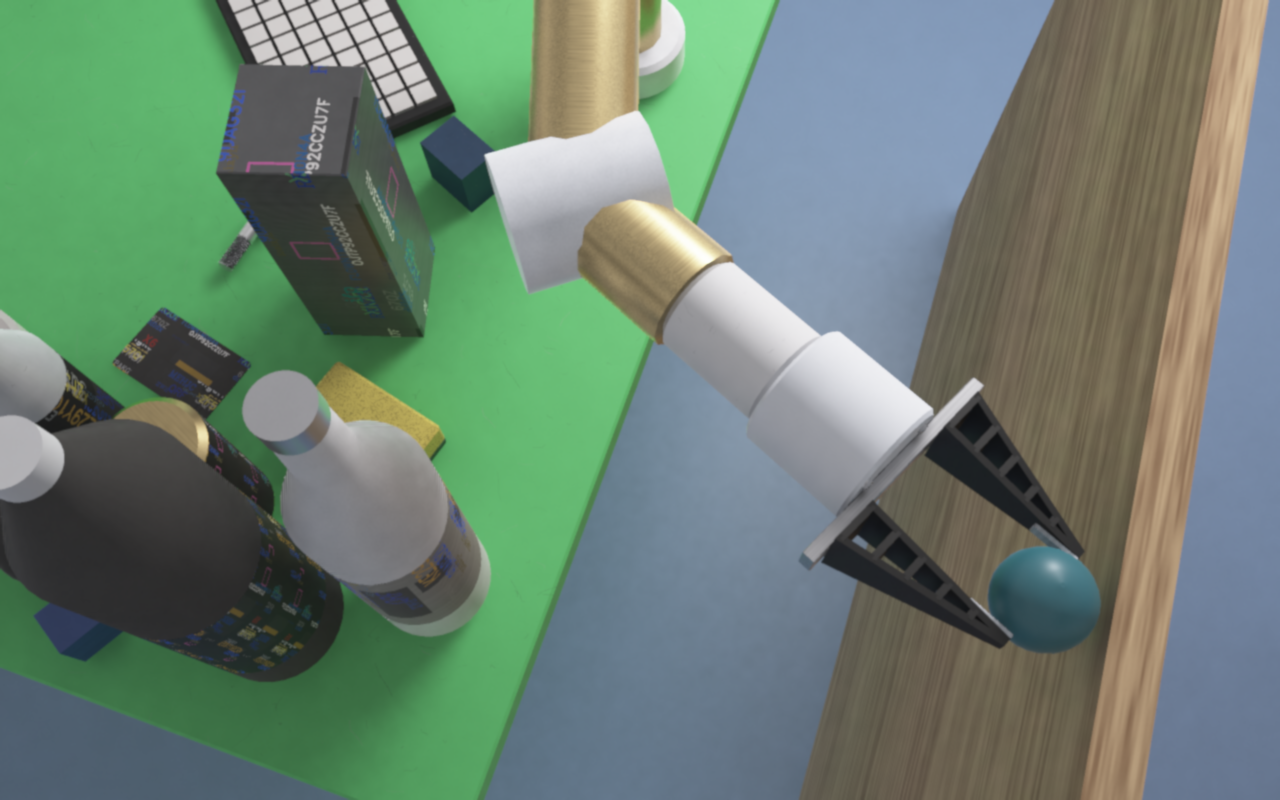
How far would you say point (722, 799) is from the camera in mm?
1245

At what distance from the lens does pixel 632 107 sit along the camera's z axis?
1.566 ft

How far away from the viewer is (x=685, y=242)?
1.458 feet

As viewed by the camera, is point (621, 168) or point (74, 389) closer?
point (621, 168)

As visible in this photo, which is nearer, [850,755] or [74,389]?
[74,389]

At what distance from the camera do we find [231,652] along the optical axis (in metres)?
0.588

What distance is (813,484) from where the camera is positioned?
0.422 metres

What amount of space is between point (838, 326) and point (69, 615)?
1041 mm

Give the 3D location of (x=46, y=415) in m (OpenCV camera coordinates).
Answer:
(-0.351, 0.009, 0.639)

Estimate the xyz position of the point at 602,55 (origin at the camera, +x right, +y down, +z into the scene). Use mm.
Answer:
(-16, -149, 469)

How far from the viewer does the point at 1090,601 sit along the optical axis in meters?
0.391

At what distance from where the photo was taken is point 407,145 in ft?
2.729

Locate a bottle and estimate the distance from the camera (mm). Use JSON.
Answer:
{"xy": [370, 508], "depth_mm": 495}

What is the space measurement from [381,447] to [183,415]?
184 mm

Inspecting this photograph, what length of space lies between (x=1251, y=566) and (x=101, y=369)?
50.81 inches

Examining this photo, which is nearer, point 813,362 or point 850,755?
point 813,362

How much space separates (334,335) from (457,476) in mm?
143

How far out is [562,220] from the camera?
17.68 inches
